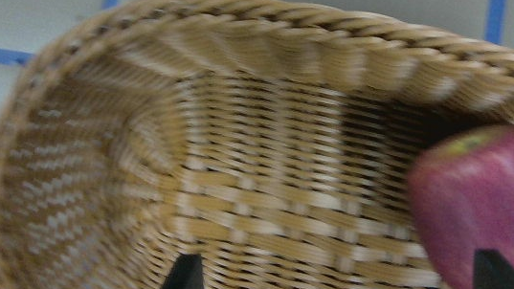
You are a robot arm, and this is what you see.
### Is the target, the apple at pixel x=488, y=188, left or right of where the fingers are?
Hmm, right.

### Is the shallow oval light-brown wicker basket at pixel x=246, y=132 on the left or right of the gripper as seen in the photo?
Hmm, left.

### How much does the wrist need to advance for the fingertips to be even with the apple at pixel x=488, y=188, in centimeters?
3.3 centimeters ahead.

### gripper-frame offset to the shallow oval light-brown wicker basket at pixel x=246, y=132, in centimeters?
The gripper should go 4.5 centimeters left, 2.9 centimeters up and 10.2 centimeters forward.

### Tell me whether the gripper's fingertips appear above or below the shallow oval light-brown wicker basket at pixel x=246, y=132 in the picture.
In the picture, the gripper's fingertips are below the shallow oval light-brown wicker basket at pixel x=246, y=132.

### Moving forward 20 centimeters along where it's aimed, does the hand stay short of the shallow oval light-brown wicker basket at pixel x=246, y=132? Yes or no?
no

